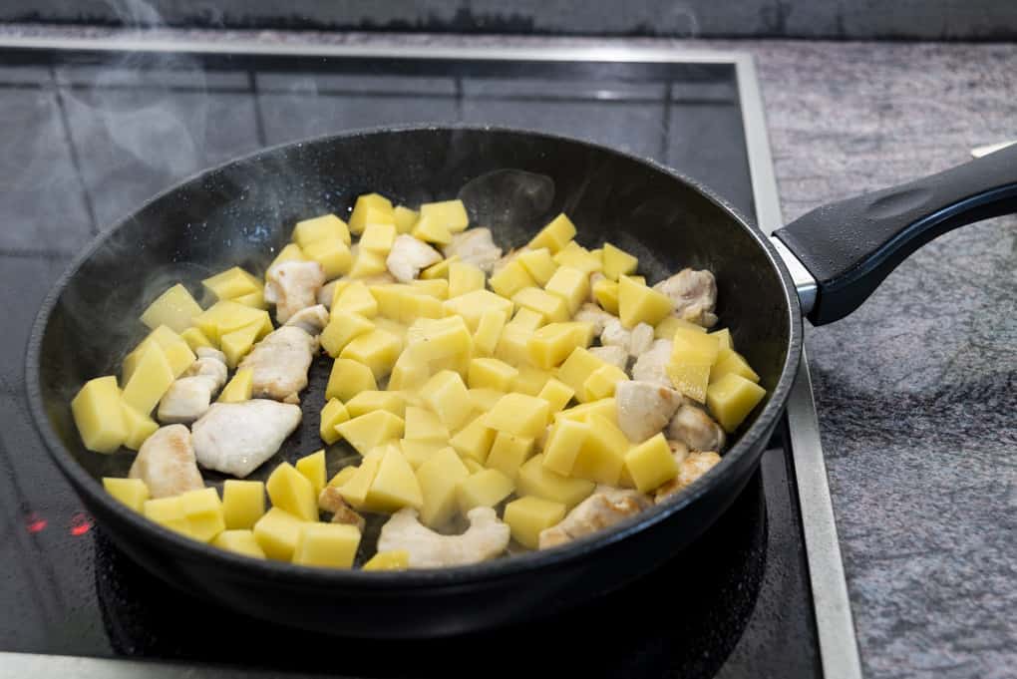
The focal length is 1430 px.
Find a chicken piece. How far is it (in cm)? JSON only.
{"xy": [443, 544], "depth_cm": 51.1}
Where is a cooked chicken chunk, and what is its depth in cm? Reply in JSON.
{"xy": [242, 434], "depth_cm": 56.5}
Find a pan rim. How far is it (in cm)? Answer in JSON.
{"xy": [410, 575], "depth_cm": 44.4}
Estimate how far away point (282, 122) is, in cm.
78.3
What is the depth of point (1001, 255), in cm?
66.7
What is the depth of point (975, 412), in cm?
58.1
